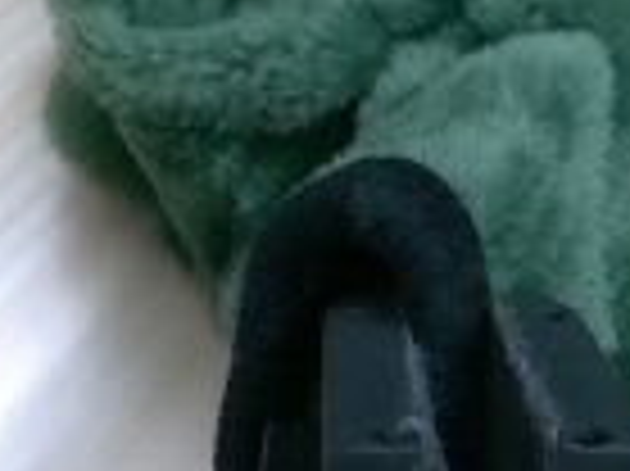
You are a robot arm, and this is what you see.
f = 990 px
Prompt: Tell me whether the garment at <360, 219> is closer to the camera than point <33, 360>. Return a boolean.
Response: true

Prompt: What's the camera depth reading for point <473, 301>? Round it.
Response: approx. 4 in

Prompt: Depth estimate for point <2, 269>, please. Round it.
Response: approx. 7 in

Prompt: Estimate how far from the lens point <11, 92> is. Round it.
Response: approx. 8 in

